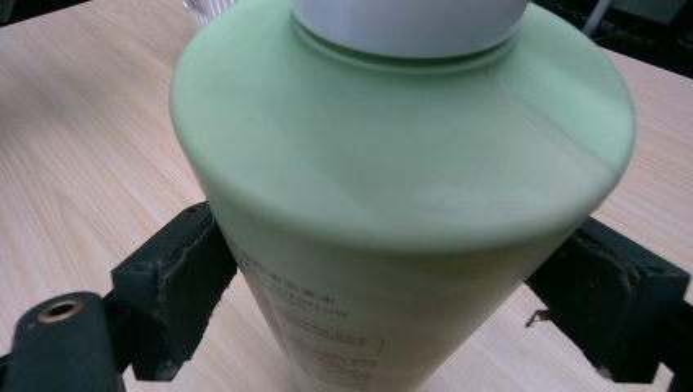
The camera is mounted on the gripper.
Input: Can you tell how far the surface at 49,260 is from the camera, in meters? Number only.
Output: 0.234
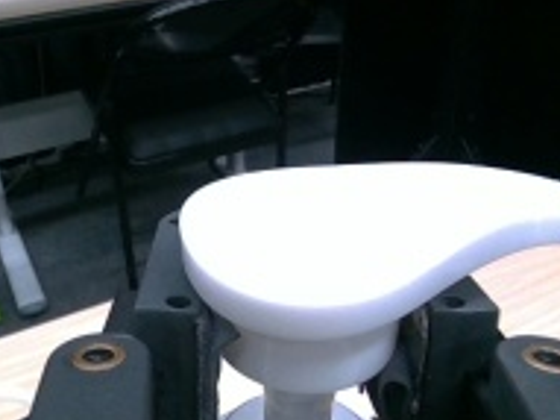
Input: Can you tell how far the surface at 89,292 is from the camera, in meters? Number only.
Output: 1.560
